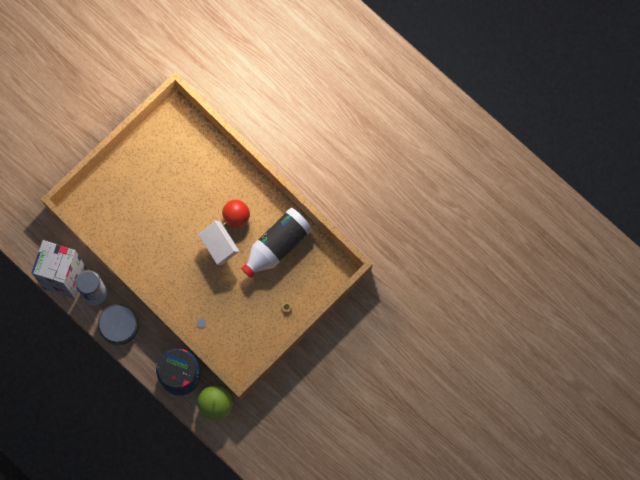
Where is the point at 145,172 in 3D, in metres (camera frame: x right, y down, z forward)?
(-0.381, -0.147, 3.854)

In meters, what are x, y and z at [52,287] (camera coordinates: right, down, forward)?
(-0.564, 0.100, 3.726)

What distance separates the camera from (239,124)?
388.1 cm

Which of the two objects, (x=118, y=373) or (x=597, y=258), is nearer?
(x=597, y=258)

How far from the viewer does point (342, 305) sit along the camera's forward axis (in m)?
3.803

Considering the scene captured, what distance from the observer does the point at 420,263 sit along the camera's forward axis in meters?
3.824

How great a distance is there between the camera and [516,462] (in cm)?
374.0

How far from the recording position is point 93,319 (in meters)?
3.790

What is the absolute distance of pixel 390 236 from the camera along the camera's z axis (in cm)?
383.5

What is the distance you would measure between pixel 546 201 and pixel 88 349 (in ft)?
4.681

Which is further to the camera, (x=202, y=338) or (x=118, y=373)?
(x=118, y=373)

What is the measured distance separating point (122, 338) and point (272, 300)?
331 mm

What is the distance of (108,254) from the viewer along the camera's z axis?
3.816 m

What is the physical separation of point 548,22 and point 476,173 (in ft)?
3.745

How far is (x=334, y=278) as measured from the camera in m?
3.812

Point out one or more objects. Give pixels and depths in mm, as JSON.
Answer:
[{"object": "box", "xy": [218, 242], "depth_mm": 3752}]

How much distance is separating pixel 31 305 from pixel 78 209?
3.037 feet
